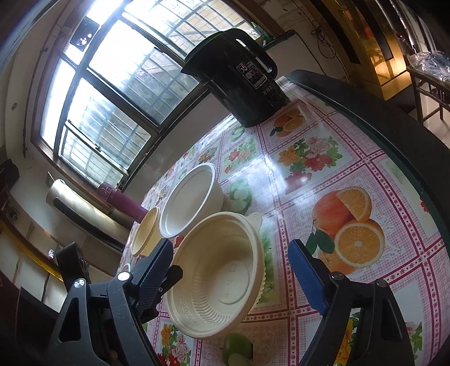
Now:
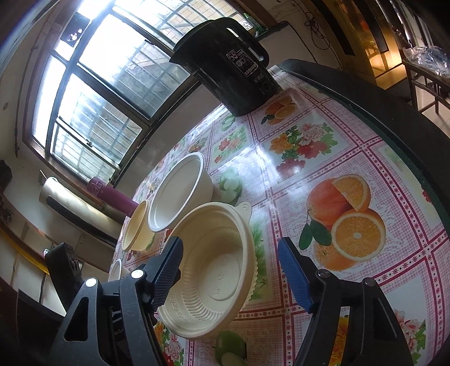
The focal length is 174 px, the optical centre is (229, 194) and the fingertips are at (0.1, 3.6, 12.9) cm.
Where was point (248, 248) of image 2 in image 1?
[258, 255]
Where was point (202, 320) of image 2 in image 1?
[211, 322]
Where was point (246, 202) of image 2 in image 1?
[256, 212]
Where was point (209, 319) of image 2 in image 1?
[218, 322]
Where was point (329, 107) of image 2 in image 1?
[335, 120]
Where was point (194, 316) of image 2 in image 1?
[203, 318]
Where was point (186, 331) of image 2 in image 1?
[194, 331]
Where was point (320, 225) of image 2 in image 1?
[324, 234]
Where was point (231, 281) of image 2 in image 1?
[239, 285]
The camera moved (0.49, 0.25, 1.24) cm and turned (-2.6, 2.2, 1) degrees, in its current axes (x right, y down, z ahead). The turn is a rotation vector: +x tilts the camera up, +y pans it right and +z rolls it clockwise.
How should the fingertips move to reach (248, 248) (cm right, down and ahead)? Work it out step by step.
Same point in image 1: (258, 255)
Lens distortion: small
Corrected for the turn = (258, 255) rotated by (2.6, -2.2, -1) degrees = (252, 246)
Shift in x = 252 - 248 = 4 px, too small to triangulate
Estimated depth ≈ 12.5 cm
Right of the camera ≈ 1.4 cm
Down from the camera ≈ 4.1 cm
Offset = (right, down, depth) - fingertips = (1.4, 4.1, 12.5) - (0.1, 3.6, 12.9) = (1.3, 0.5, -0.4) cm
Between the fingers? yes
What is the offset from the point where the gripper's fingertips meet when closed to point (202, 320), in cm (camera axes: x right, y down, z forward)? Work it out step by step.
Same point in image 1: (211, 322)
Lens distortion: too large to triangulate
Estimated depth ≈ 14.5 cm
Right of the camera ≈ -2.9 cm
Down from the camera ≈ 13.3 cm
Offset = (right, down, depth) - fingertips = (-2.9, 13.3, 14.5) - (0.1, 3.6, 12.9) = (-3.0, 9.7, 1.6) cm
Between the fingers? no
